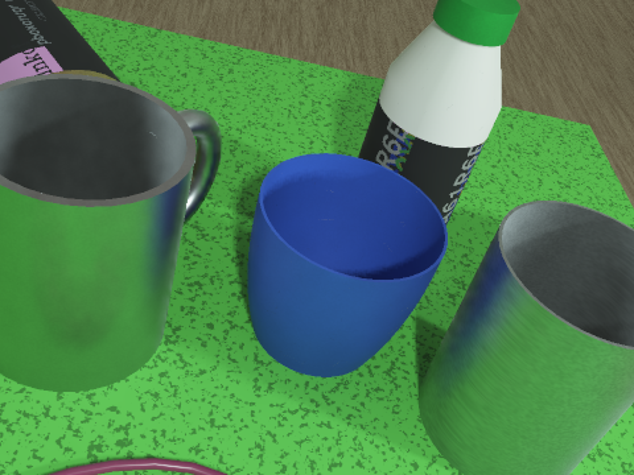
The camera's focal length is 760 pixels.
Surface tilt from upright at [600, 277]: 1 deg
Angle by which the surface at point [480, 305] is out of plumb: 1 deg
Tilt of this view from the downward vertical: 51 deg
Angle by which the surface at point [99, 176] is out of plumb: 0 deg
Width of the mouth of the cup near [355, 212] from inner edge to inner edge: 2.7 inches
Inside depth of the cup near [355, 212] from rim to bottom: 2.4 inches
